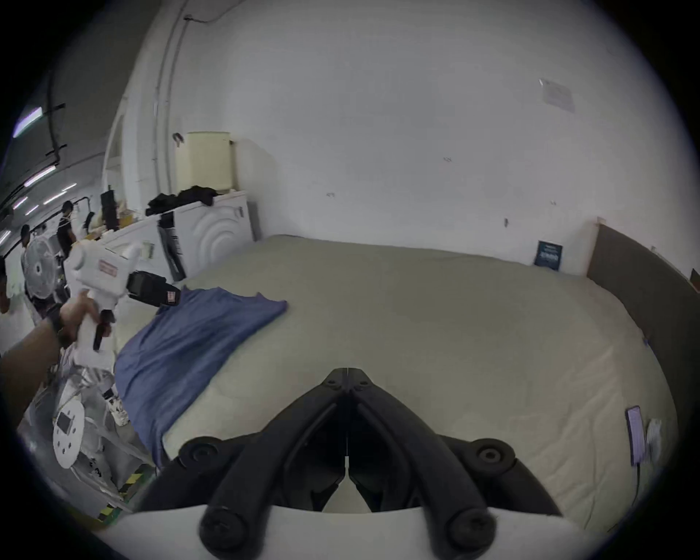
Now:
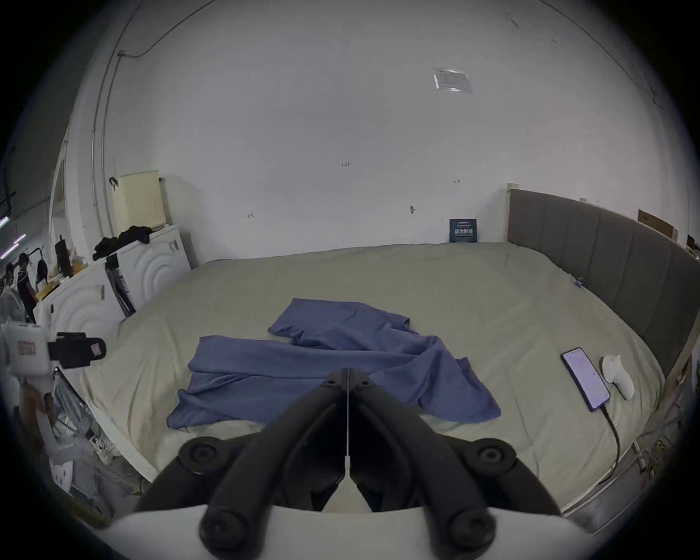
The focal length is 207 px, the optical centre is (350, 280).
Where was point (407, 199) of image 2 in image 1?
[503, 211]
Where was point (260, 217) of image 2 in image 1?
[342, 198]
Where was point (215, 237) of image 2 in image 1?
[285, 211]
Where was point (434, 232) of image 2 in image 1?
[522, 251]
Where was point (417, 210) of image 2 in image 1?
[510, 225]
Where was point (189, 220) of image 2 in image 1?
[259, 189]
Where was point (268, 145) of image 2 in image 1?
[360, 123]
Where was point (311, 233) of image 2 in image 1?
[396, 226]
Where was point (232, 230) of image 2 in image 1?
[307, 207]
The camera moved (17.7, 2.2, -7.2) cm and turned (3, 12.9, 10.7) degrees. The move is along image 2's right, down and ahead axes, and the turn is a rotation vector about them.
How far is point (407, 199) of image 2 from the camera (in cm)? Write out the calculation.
Same point in image 1: (503, 211)
Lens distortion: too large to triangulate
Estimated depth ≈ 104.6 cm
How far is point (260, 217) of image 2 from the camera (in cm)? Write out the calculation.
Same point in image 1: (342, 198)
Lens distortion: too large to triangulate
Estimated depth ≈ 117.0 cm
